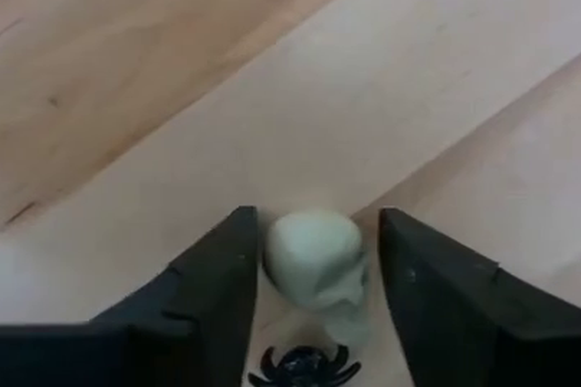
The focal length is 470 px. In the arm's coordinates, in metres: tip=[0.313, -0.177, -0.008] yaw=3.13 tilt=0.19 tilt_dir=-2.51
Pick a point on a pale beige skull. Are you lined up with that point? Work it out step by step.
Pale beige skull: at (317, 259)
Going straight down, the gripper lands at: (320, 227)
Gap right in the image ≈ -0.003 m
Gap up in the image ≈ -0.002 m
Image right, in the arm's axes = (cos(yaw), sin(yaw)) = (cos(3.13), sin(3.13)) = (-1.000, 0.012)
Image up, in the arm's axes = (-sin(yaw), cos(yaw)) = (-0.012, -1.000)
Move = gap right * image right + gap up * image up = -0.003 * (-1.000, 0.012) + (-0.002) * (-0.012, -1.000) = (0.003, 0.002) m
New position = tip + move = (0.313, -0.177) + (0.003, 0.002) = (0.316, -0.175) m
Length of the move = sqrt(0.003^2 + 0.002^2) = 0.004 m
Lined up (within 0.02 m)? 0.004 < 0.02, so yes
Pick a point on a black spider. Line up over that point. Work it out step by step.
Black spider: at (302, 367)
Going straight down, the gripper lands at: (320, 227)
Gap right in the image ≈ -0.005 m
Gap up in the image ≈ -0.036 m
Image right, in the arm's axes = (cos(yaw), sin(yaw)) = (cos(3.13), sin(3.13)) = (-1.000, 0.012)
Image up, in the arm's axes = (-sin(yaw), cos(yaw)) = (-0.012, -1.000)
Move = gap right * image right + gap up * image up = -0.005 * (-1.000, 0.012) + (-0.036) * (-0.012, -1.000) = (0.005, 0.036) m
New position = tip + move = (0.313, -0.177) + (0.005, 0.036) = (0.318, -0.141) m
Length of the move = sqrt(0.005^2 + 0.036^2) = 0.036 m
Lined up before the move (within 0.02 m)? 0.036 >= 0.02, so no
